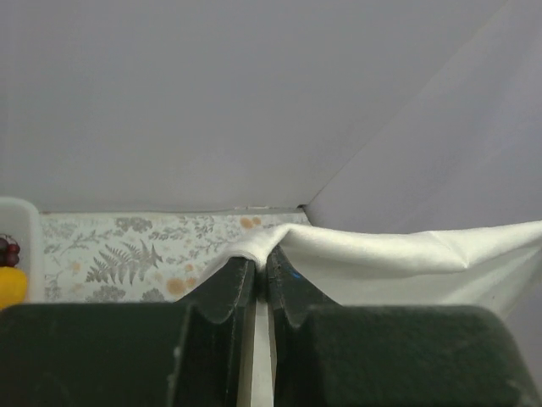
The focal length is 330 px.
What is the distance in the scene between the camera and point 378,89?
0.78 m

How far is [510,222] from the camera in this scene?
2.293ft

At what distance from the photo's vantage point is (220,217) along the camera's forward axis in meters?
0.89

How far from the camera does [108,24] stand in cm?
43.7

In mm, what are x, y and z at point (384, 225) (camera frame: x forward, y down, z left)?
(922, 54, -333)

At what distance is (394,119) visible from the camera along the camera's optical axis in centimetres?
89.7

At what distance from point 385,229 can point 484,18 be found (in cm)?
53.7

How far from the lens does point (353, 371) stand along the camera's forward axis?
0.03 metres

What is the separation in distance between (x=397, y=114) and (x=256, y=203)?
18.33 inches

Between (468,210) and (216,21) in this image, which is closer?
(216,21)

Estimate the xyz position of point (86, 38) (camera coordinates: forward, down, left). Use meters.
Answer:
(0.440, -0.225, 0.238)

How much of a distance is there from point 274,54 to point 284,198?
1.702 ft

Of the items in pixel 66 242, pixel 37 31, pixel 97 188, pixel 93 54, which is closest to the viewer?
pixel 37 31

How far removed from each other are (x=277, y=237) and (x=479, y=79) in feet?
2.71

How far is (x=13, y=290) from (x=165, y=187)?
0.37 metres

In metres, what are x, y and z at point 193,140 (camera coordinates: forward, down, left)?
(0.676, -0.135, 0.144)

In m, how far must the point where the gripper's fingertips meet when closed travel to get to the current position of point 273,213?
0.87

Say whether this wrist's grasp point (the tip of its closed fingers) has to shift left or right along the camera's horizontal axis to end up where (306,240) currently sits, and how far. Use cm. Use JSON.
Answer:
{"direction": "right", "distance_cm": 2.1}

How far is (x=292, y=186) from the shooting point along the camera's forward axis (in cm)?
100.0

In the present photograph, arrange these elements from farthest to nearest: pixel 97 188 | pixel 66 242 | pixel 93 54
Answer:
pixel 97 188 > pixel 66 242 > pixel 93 54

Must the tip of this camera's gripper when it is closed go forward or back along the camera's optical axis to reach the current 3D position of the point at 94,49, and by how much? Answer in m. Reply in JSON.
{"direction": "forward", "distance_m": 0.305}

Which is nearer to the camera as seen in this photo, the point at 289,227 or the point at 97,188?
the point at 289,227

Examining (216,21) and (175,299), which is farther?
(175,299)

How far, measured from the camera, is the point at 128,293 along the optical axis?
63.2 cm

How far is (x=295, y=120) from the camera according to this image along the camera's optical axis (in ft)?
2.48

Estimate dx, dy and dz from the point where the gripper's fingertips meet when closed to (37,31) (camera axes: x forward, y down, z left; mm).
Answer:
(261, -236, 283)

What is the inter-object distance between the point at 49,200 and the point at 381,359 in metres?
0.75
